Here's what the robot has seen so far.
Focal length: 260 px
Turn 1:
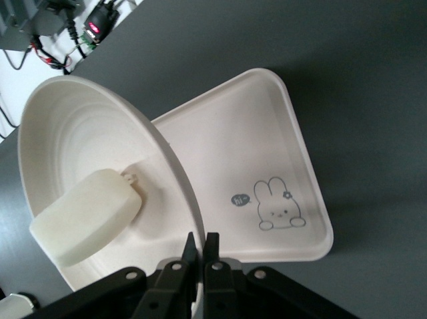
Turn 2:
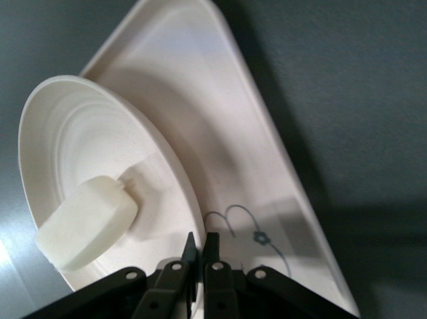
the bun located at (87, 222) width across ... 48 mm
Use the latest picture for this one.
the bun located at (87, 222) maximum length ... 71 mm
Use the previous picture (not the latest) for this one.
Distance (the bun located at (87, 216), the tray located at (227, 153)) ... 180 mm
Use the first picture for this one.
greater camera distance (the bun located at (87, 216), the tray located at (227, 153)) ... The tray
